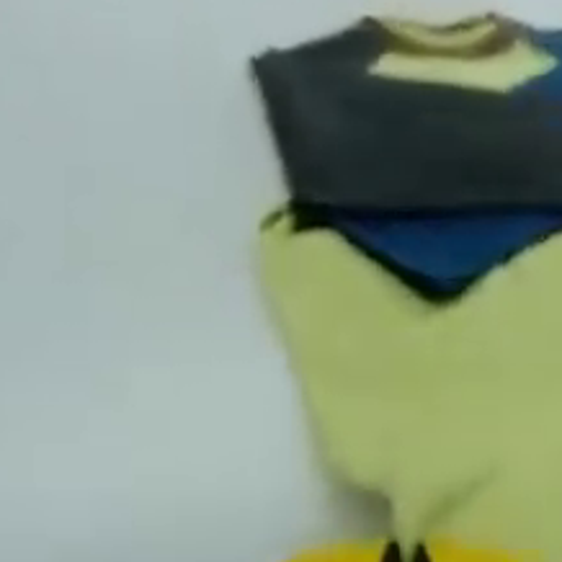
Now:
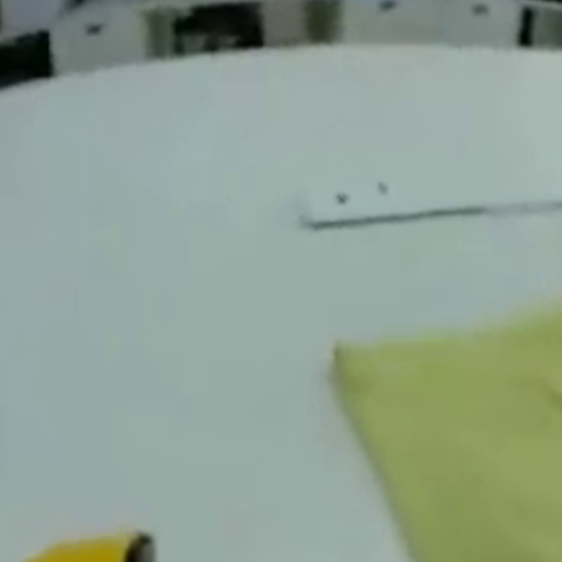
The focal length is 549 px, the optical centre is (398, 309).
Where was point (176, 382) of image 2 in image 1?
[119, 61]
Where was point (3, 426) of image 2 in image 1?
[17, 98]
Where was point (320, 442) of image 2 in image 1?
[192, 74]
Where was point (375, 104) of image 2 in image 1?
out of view
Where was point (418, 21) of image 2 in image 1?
out of view
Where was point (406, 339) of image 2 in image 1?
[251, 31]
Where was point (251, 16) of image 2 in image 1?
out of view
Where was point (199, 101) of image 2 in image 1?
out of view
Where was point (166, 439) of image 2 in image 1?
[111, 83]
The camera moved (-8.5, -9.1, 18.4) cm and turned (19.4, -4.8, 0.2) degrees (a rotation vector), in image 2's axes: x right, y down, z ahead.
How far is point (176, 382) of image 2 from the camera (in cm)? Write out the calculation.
In image 1: (119, 61)
Lens distortion: too large to triangulate
Depth by eye ≈ 22.5 cm
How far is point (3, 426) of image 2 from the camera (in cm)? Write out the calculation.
In image 1: (17, 98)
Lens distortion: too large to triangulate
Depth by eye ≈ 19.2 cm
